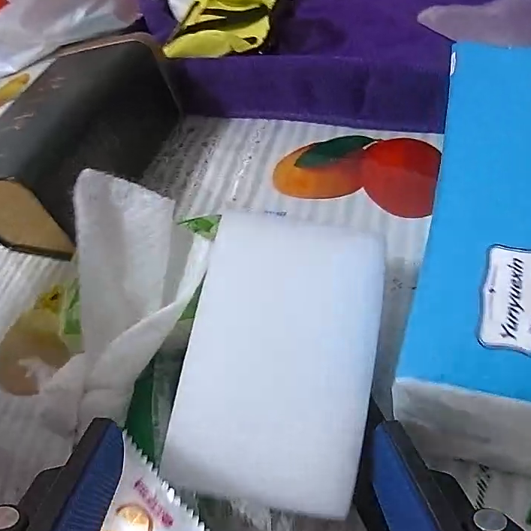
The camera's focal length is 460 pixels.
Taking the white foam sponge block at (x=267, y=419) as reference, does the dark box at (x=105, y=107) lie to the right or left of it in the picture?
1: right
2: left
2
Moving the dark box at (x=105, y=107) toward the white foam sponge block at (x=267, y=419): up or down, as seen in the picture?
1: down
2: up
1
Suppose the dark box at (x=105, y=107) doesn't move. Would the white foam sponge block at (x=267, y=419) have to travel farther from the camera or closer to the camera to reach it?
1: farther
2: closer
1
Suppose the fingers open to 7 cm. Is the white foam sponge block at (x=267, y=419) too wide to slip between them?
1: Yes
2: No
2
